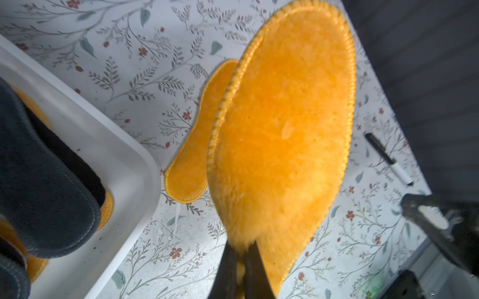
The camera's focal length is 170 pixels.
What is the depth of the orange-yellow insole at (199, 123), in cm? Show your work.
Physical size ~ 19.1 cm
Edge pixels: (180, 202), (211, 75)
Size in the image = sqrt((211 - 180)**2 + (202 - 75)**2) = 131 px
Depth = focal length * physical size / size in the image = 170 * 19.1 / 131 = 24.8 cm
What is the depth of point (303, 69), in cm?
8.2
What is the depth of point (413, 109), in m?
0.400
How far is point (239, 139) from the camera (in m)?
0.078
